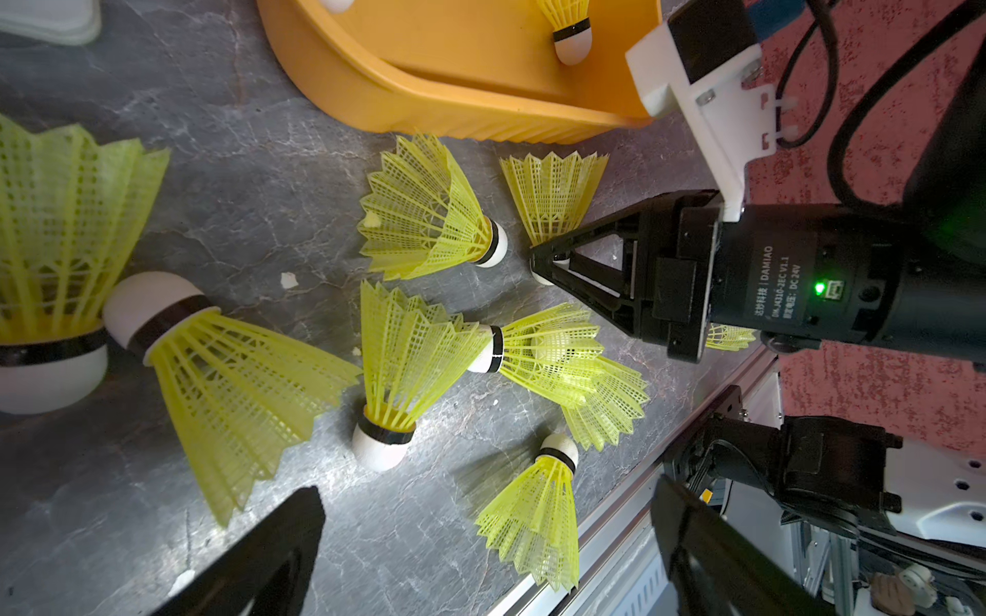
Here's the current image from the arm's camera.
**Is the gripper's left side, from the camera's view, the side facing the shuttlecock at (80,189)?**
yes

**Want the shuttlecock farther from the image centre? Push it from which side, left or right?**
right

